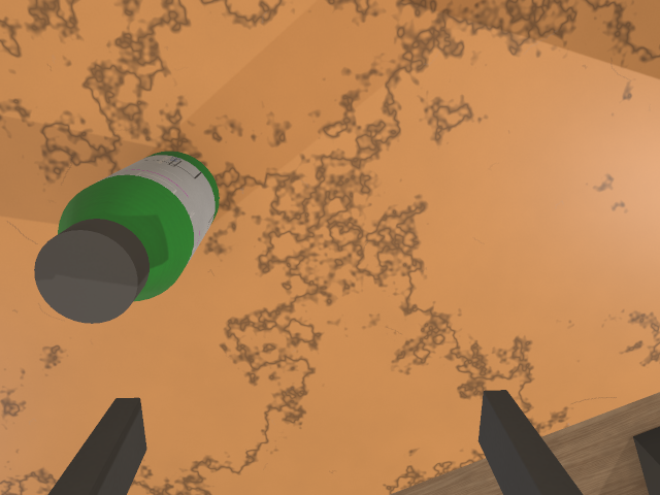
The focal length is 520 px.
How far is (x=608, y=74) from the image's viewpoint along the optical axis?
257 millimetres

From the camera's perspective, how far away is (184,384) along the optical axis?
296 mm

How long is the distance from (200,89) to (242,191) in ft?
0.173

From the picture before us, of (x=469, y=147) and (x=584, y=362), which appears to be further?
(x=584, y=362)

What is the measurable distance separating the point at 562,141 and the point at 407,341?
0.135 metres

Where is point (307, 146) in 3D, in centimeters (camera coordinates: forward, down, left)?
(25.9, -5.0, 1.1)

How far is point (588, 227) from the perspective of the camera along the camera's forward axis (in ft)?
0.922

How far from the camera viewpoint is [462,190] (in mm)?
271

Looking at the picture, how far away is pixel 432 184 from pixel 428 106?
0.039 metres

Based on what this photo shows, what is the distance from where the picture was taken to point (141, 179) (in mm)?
188

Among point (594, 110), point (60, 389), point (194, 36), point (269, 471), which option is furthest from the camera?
point (269, 471)

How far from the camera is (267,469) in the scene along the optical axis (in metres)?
0.318

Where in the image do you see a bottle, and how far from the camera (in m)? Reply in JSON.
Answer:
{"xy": [127, 237], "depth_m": 0.160}

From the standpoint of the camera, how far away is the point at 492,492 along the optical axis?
3.765 ft

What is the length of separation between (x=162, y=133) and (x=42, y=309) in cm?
11.7

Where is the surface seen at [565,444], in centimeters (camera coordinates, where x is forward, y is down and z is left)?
(111.9, 42.6, -50.8)

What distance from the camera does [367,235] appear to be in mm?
275

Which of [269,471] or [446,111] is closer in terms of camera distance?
[446,111]
